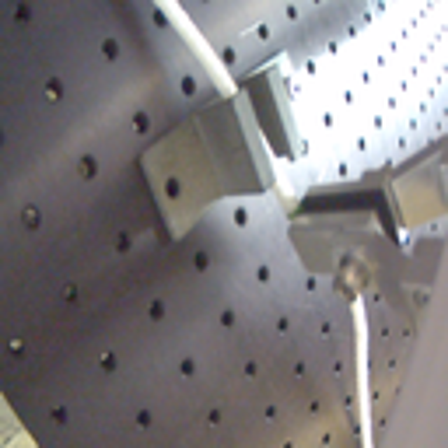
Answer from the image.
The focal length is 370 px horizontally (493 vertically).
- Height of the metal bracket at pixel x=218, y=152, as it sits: 0.029 meters
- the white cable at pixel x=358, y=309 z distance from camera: 0.196 meters
